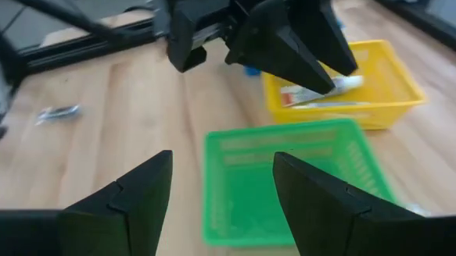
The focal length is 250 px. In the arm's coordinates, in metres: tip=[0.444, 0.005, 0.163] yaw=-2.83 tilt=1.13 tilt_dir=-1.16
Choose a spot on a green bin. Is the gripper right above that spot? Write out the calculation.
Green bin: pixel (245, 222)
Going straight down, the gripper lands at: (249, 248)
Gap right in the image ~ -0.004 m
Gap up in the image ~ 0.038 m
Image right, in the arm's axes = (cos(yaw), sin(yaw)) = (cos(-2.83), sin(-2.83)) = (-0.952, -0.307)
Image up, in the arm's axes = (-sin(yaw), cos(yaw)) = (0.307, -0.952)
Move = gap right * image right + gap up * image up = -0.004 * (-0.952, -0.307) + 0.038 * (0.307, -0.952) = (0.015, -0.035) m
New position = tip + move = (0.444, 0.005) + (0.015, -0.035) = (0.459, -0.030) m
Distance to move = sqrt(0.015**2 + (-0.035)**2) = 0.038 m
Lined up (within 0.02 m)? 0.038 >= 0.02, so no
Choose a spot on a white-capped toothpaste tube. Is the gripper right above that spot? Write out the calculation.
White-capped toothpaste tube: pixel (296, 95)
Going straight down, the gripper lands at: (249, 248)
Gap right in the image ~ 0.085 m
Gap up in the image ~ 0.199 m
Image right, in the arm's axes = (cos(yaw), sin(yaw)) = (cos(-2.83), sin(-2.83)) = (-0.952, -0.307)
Image up, in the arm's axes = (-sin(yaw), cos(yaw)) = (0.307, -0.952)
Move = gap right * image right + gap up * image up = 0.085 * (-0.952, -0.307) + 0.199 * (0.307, -0.952) = (-0.020, -0.216) m
New position = tip + move = (0.444, 0.005) + (-0.020, -0.216) = (0.424, -0.211) m
Distance to move = sqrt((-0.020)**2 + (-0.216)**2) = 0.217 m
Lined up (within 0.02 m)? 0.217 >= 0.02, so no
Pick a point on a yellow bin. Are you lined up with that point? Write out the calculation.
Yellow bin: pixel (390, 91)
Going straight down, the gripper lands at: (249, 248)
Gap right in the image ~ 0.184 m
Gap up in the image ~ 0.166 m
Image right, in the arm's axes = (cos(yaw), sin(yaw)) = (cos(-2.83), sin(-2.83)) = (-0.952, -0.307)
Image up, in the arm's axes = (-sin(yaw), cos(yaw)) = (0.307, -0.952)
Move = gap right * image right + gap up * image up = 0.184 * (-0.952, -0.307) + 0.166 * (0.307, -0.952) = (-0.124, -0.215) m
New position = tip + move = (0.444, 0.005) + (-0.124, -0.215) = (0.320, -0.210) m
Distance to move = sqrt((-0.124)**2 + (-0.215)**2) = 0.248 m
Lined up (within 0.02 m)? 0.248 >= 0.02, so no
